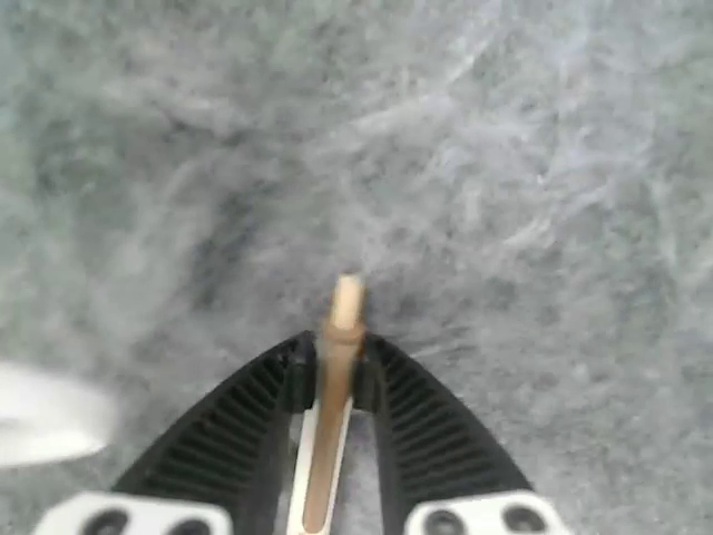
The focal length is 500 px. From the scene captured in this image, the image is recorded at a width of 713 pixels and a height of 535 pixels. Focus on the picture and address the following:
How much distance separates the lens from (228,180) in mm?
114

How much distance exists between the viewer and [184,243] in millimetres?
117

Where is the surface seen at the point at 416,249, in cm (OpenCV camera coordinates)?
(1.1, -0.4, 11.5)

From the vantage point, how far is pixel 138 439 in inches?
4.97

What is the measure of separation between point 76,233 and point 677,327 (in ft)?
0.463

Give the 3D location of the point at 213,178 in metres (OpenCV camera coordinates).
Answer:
(-0.035, -0.020, 0.114)

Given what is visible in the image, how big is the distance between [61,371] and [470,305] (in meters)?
0.101

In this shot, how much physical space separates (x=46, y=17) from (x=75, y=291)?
62 millimetres

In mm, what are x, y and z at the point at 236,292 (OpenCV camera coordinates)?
(-31, 6, 119)

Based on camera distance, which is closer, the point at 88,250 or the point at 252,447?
the point at 252,447

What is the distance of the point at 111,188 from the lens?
0.380 feet

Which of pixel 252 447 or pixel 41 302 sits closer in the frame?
pixel 252 447

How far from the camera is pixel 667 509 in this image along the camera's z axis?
0.408ft

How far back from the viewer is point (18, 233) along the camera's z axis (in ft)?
0.390

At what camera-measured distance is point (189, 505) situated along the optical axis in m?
0.077

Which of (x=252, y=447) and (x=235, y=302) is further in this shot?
(x=235, y=302)

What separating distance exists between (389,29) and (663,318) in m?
0.089

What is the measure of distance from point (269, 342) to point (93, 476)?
0.193 feet

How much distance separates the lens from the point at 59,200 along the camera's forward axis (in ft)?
0.384

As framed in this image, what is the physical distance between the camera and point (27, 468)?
0.424 feet

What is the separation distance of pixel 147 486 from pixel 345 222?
6.4 cm
